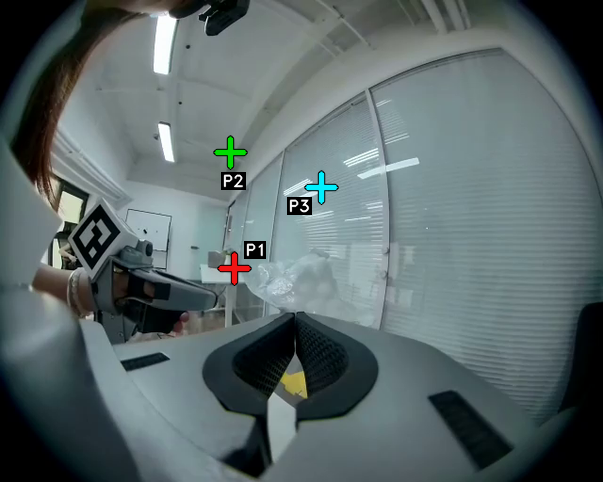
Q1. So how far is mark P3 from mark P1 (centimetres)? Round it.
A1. 189 cm.

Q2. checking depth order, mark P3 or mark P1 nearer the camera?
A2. Mark P3.

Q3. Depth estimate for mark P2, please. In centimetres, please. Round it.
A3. 291 cm.

